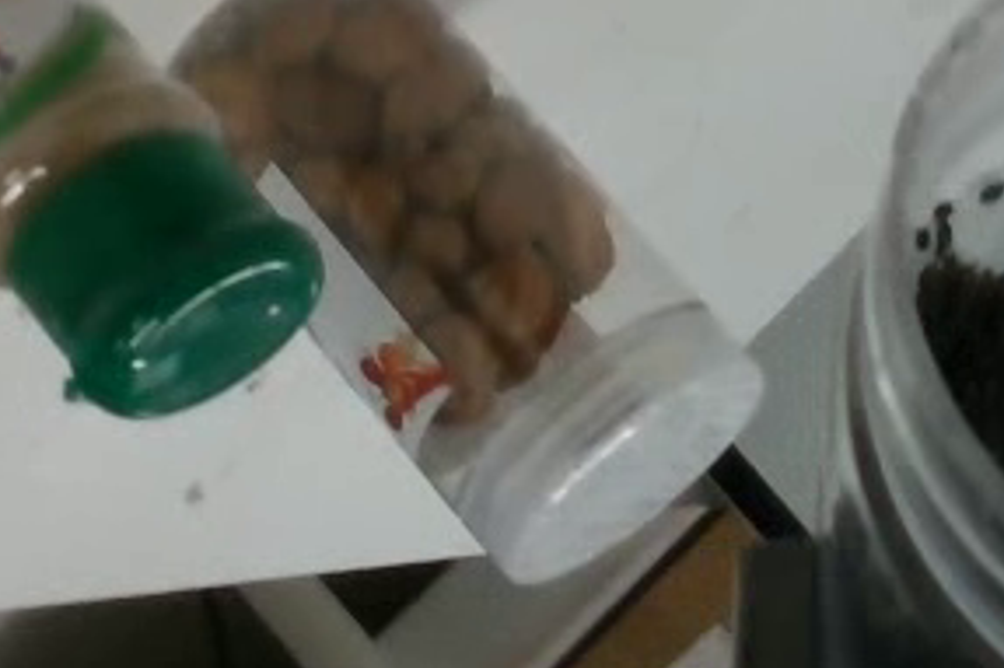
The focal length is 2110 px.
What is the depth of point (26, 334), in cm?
45.8
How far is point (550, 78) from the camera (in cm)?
53.2
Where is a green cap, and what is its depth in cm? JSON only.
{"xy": [155, 260], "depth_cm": 27.3}
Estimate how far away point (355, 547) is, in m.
0.697
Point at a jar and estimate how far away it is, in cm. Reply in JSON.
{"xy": [85, 173], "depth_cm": 27.7}
